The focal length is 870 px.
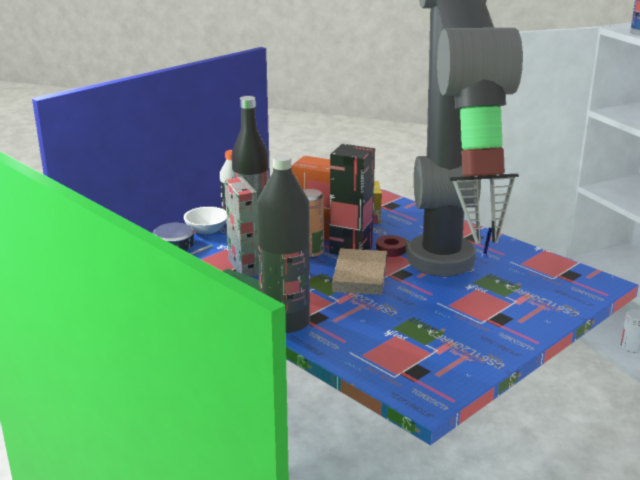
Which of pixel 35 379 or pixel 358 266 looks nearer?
pixel 35 379

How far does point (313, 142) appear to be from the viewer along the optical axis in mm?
4469

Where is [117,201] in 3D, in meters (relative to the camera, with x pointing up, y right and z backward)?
(0.092, -0.486, -2.096)

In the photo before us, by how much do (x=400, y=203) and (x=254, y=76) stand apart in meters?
0.551

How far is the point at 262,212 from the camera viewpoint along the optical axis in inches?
56.85

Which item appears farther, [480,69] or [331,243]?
[331,243]

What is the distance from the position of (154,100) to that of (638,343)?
164.0 centimetres

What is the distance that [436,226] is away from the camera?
1.698 meters

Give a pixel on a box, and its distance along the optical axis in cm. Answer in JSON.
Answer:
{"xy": [351, 197], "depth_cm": 172.8}

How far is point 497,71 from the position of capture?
132.3 centimetres

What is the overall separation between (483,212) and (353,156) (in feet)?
3.374

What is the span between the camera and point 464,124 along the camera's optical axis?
1362 mm

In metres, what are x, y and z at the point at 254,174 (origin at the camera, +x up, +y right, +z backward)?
(0.135, -0.135, -1.793)

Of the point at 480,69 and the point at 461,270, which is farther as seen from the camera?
the point at 461,270

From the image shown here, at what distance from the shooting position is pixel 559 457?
2300 mm

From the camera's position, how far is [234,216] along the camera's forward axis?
167.8cm

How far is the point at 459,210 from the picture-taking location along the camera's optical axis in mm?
1688

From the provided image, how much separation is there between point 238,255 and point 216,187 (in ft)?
2.093
